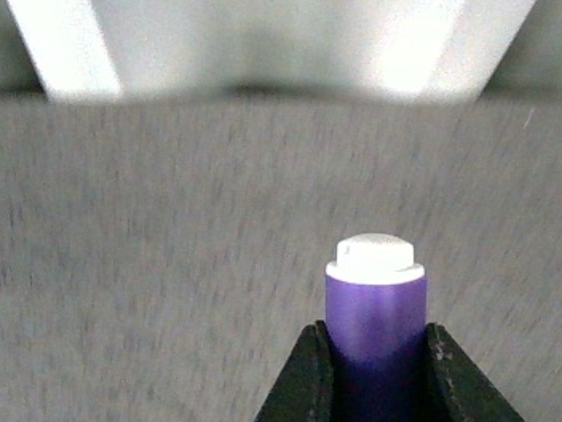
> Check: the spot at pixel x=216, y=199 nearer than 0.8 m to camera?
Yep.
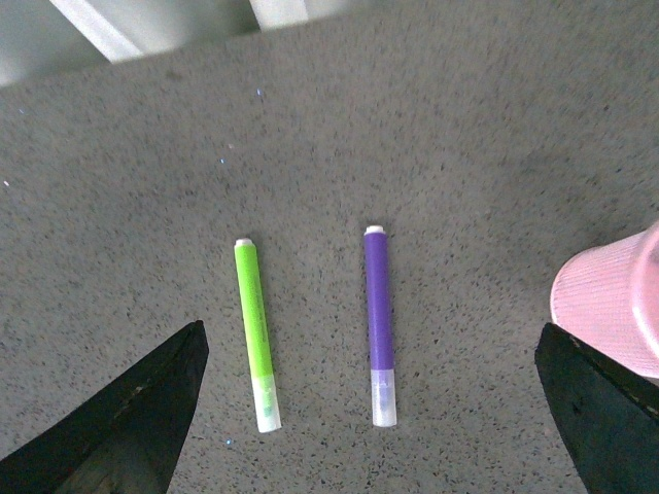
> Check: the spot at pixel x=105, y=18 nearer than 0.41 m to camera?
Yep.
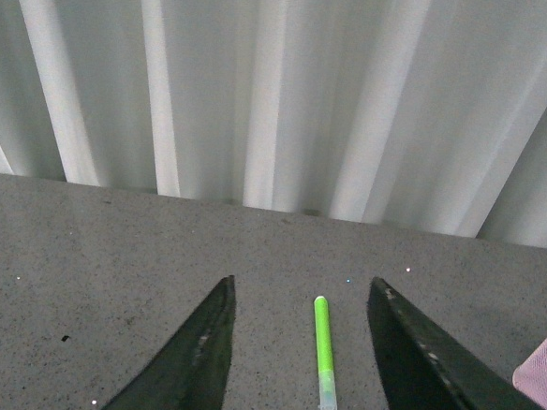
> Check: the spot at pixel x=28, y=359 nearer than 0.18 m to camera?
Nope.
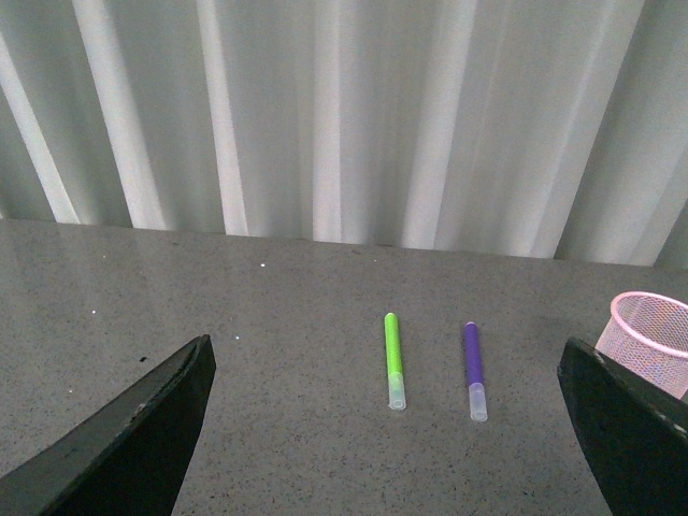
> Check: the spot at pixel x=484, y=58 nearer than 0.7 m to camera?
Yep.
